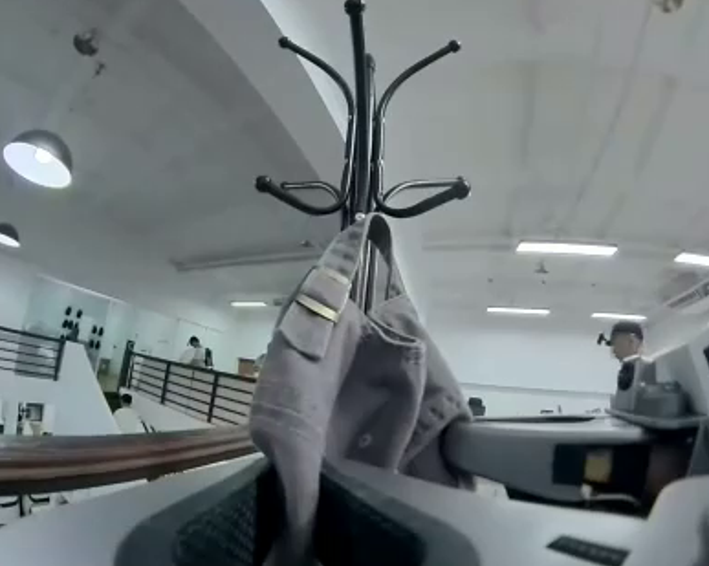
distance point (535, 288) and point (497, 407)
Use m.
My estimate is 2.538 m.
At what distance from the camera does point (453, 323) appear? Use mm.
Point (453, 323) sits about 6303 mm away.
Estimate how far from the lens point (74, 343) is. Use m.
Maybe 3.417 m.
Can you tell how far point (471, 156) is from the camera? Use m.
It's roughly 2.840 m from the lens.
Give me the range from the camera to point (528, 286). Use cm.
519.8 cm.
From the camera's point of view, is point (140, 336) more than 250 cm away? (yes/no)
yes
